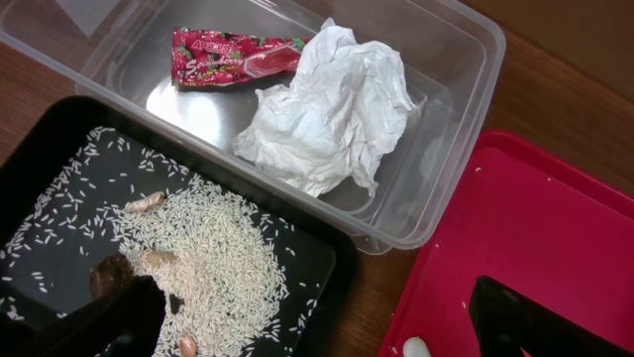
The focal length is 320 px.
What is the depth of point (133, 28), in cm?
30.5
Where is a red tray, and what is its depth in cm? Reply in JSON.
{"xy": [536, 231], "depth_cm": 31.9}
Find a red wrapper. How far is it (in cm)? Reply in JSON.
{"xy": [219, 59], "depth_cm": 30.3}
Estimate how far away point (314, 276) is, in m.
0.283
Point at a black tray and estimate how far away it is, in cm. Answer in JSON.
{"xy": [322, 267], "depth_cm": 28.6}
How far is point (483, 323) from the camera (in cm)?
8.8
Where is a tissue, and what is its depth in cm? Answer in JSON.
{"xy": [324, 129], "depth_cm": 26.5}
